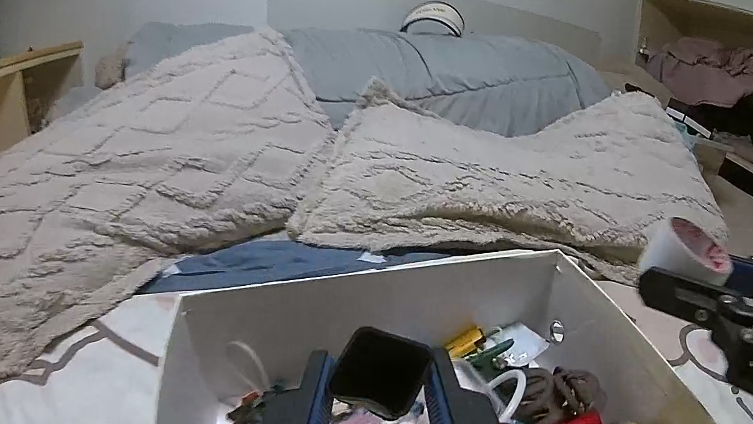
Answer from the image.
<question>To hold on to the brown cloth near <565, 388> for as long as possible while panning, which way should the camera go, left or right?</question>
<answer>right</answer>
<question>Swinging the camera left or right: which one points it more away from the brown cloth near <565, 388>?</question>
<answer>left</answer>
